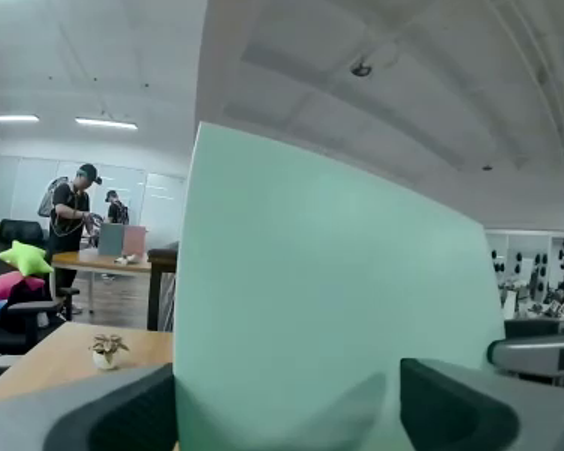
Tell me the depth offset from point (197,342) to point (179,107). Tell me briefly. Around 167.2 in, I think.
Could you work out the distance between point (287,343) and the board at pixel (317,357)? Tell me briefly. Straight line: 0.5 in.
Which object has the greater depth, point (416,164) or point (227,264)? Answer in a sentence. That would be point (416,164).
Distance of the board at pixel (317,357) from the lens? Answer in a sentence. I'd say 3.1 in.
